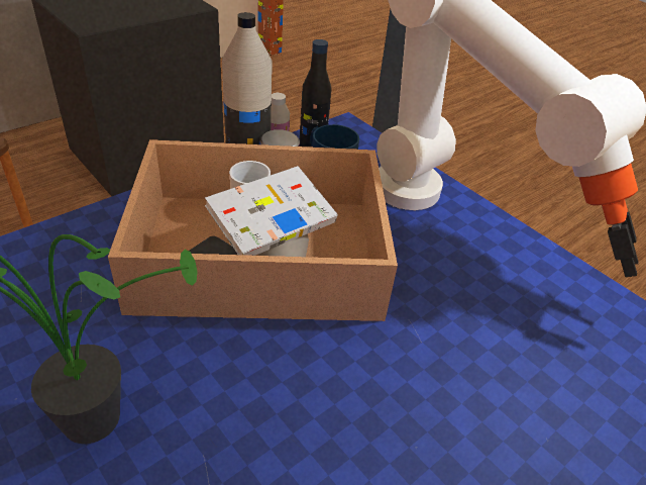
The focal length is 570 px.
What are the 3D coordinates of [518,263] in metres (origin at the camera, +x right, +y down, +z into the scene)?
(0.347, 0.037, 1.012)

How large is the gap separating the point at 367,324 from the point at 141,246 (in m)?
0.383

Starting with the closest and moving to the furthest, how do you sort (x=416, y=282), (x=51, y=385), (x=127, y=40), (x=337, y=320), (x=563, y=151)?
(x=51, y=385)
(x=563, y=151)
(x=337, y=320)
(x=416, y=282)
(x=127, y=40)

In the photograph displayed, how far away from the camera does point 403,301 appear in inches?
36.25

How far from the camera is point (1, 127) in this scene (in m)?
2.450

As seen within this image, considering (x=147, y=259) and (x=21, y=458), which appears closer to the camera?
(x=21, y=458)

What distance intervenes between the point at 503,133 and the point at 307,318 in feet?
7.274

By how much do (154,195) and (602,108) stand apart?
712 mm

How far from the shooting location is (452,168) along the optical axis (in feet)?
8.297

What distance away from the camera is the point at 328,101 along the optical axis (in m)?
1.162

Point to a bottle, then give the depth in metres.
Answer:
[315, 94], 1.137 metres

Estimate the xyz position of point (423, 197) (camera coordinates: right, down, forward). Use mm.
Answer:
(191, -85, 1083)

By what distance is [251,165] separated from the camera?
39.50 inches

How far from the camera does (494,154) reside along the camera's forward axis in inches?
104.14

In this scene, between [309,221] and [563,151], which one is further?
[309,221]

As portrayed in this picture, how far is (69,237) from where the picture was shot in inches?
17.38

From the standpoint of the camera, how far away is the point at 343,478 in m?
0.693

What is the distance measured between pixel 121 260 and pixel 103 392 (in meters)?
0.196

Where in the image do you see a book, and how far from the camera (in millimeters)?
(270, 211), 889 millimeters
